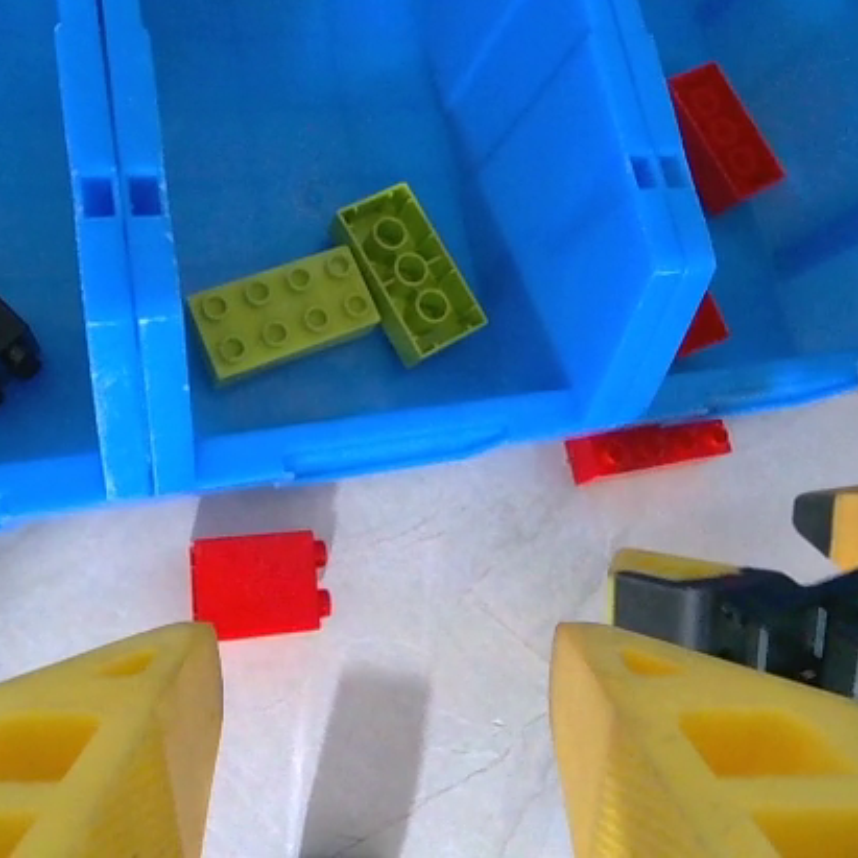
If sunlight bounced off a mirror at the loose red brick seen at column 259, row 583 and landed on the red lego seen at column 725, row 134, which way in the frame would the reflected light travel, right or left? -> right
Would a right-to-left scan of this photo reach the red lego seen at column 725, row 134 before the loose red brick seen at column 259, row 583? -> yes
